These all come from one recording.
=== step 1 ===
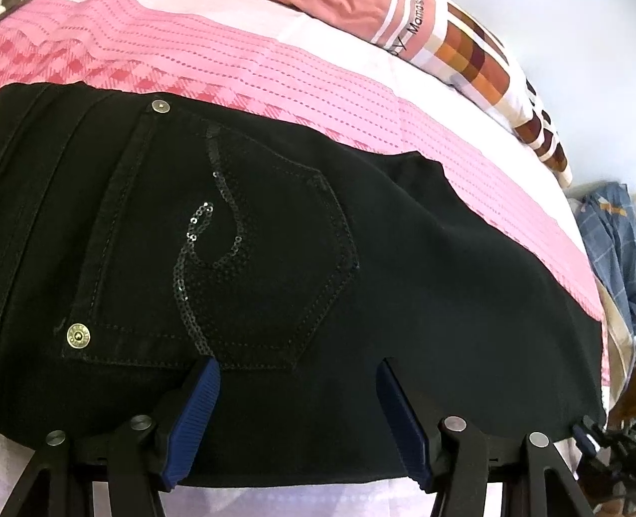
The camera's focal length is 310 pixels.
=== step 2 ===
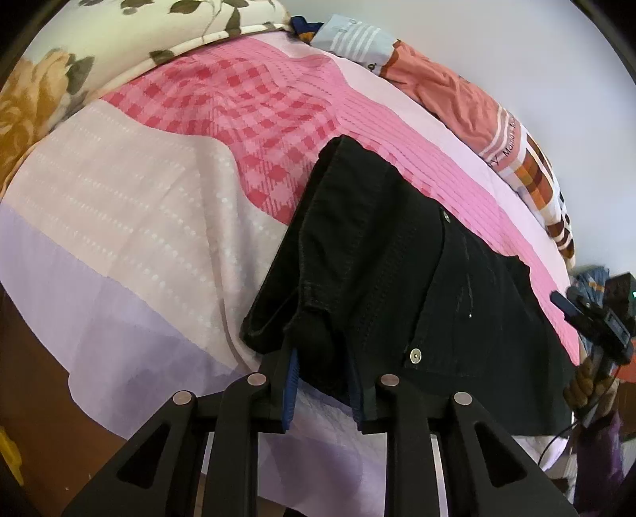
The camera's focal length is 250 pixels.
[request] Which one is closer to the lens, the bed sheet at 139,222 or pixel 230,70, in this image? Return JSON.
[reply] {"estimate": "bed sheet at 139,222"}
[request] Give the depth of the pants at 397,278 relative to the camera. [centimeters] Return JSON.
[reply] {"estimate_cm": 14.4}
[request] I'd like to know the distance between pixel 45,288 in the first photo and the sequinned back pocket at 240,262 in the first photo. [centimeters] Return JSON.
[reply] {"estimate_cm": 9.0}
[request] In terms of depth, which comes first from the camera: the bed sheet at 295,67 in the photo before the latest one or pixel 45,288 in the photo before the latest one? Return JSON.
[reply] {"estimate": "pixel 45,288 in the photo before the latest one"}
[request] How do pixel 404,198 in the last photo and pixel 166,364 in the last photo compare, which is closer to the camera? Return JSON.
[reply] {"estimate": "pixel 166,364 in the last photo"}
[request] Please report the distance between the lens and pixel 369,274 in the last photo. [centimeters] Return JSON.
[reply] {"estimate_cm": 13.7}
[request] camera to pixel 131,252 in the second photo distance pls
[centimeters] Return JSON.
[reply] {"estimate_cm": 11.8}
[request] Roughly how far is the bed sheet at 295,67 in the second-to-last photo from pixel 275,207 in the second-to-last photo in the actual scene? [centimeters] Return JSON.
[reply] {"estimate_cm": 20.4}
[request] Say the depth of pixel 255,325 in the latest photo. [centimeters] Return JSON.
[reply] {"estimate_cm": 12.1}
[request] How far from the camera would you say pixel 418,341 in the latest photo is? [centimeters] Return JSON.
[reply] {"estimate_cm": 14.5}
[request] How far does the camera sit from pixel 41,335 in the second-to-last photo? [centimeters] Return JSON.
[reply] {"estimate_cm": 8.4}
